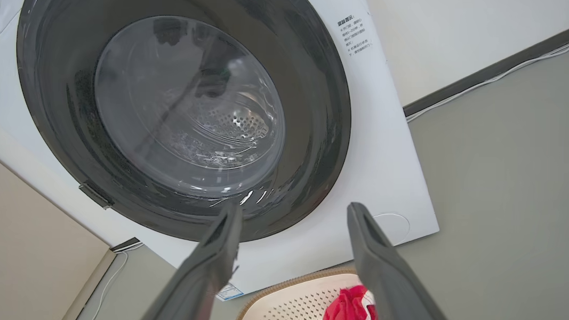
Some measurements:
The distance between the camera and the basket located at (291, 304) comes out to 20.7 inches.
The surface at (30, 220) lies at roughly 37.7 inches from the camera.
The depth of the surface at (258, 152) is 18.5 inches.
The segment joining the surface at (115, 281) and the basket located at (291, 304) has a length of 38.1 inches.
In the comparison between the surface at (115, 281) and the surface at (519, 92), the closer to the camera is the surface at (519, 92).
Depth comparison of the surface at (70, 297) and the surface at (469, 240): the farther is the surface at (70, 297).
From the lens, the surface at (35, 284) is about 35.3 inches away.
